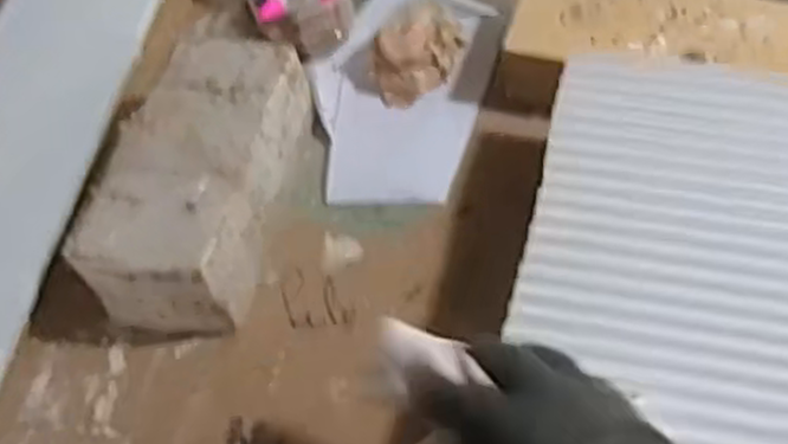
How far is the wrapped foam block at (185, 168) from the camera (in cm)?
75.0
